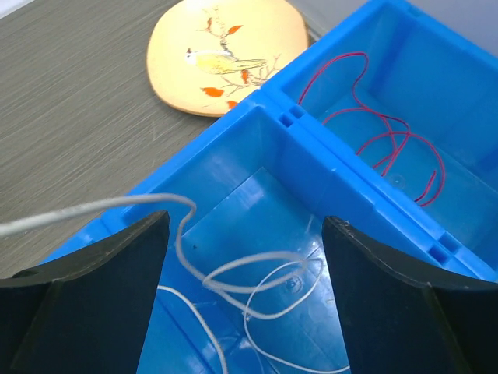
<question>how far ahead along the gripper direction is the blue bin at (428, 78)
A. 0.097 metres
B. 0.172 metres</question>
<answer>B</answer>
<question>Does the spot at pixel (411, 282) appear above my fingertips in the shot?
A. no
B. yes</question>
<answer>A</answer>
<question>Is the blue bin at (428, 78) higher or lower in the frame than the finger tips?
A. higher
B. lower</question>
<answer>A</answer>
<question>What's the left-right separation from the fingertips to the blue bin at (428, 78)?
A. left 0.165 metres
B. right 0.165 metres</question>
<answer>B</answer>
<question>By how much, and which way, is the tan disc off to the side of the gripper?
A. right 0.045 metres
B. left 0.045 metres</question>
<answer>B</answer>
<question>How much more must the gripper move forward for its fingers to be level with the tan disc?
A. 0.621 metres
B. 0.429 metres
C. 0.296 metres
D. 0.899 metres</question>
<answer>C</answer>
